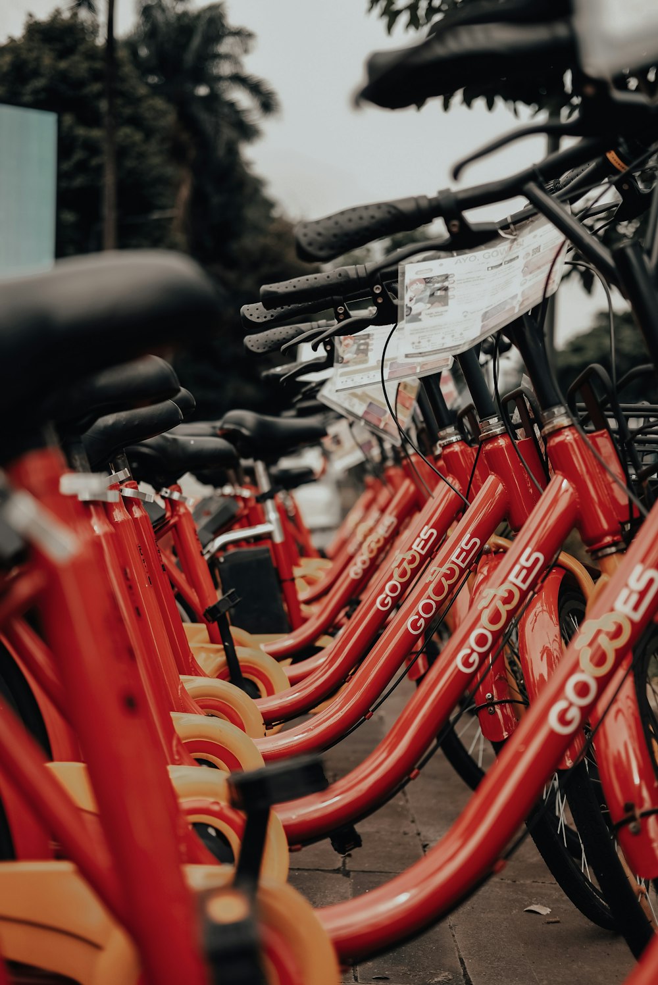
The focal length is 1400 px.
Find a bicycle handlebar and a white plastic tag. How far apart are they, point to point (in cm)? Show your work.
Bicycle handlebar: at (424, 208), depth ≈ 119.9 cm
White plastic tag: at (479, 289), depth ≈ 143.1 cm
Difference in the image plane ≈ 8.0 cm
Depth difference = 143.1 − 119.9 = 23.2 cm
Straight-line distance = √(difference in the image plane² + depth difference²) = √(8.0² + 23.2²) = 24.5 cm
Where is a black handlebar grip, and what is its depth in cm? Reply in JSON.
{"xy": [362, 226], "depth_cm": 119.4}
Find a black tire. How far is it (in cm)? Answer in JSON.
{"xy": [560, 810], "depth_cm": 156.9}
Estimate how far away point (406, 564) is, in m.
1.79
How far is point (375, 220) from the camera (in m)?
1.20
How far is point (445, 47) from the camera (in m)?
1.10
